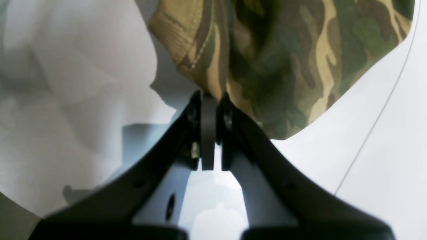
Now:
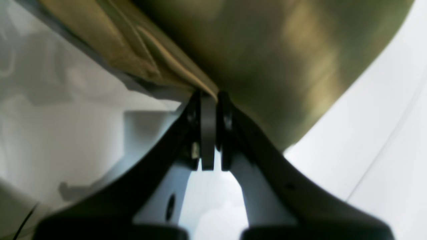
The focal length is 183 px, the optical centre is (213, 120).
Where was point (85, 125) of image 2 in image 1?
[88, 136]
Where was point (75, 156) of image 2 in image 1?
[78, 164]
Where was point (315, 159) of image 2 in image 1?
hidden
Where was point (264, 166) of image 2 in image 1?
on the gripper
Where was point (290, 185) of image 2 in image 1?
on the gripper
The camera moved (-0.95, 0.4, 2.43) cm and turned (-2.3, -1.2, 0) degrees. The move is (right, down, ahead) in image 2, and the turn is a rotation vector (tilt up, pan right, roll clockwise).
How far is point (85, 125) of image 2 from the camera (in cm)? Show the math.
In image 1: (88, 136)
Lens distortion: small
Without the rotation = (88, 136) rotated by (2.3, 1.2, 0) degrees = (94, 128)
Disparity in x = 94 - 85 = 9 px, too small to triangulate
Depth by eye ≈ 13.7 cm
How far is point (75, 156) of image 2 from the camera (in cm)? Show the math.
In image 1: (78, 164)
Lens distortion: small
Without the rotation = (78, 164) rotated by (2.3, 1.2, 0) degrees = (85, 156)
Disparity in x = 85 - 75 = 10 px
Pixels from centre = 85 - 213 = -128 px
Depth = (focal length · move right - pixels from centre · move ahead) / disparity = (183 · (-0.95) - (-128) · 2.43) / 10 = (-173.85 - (-311.04)) / 10 = 137.19 / 10 = 13.7 cm
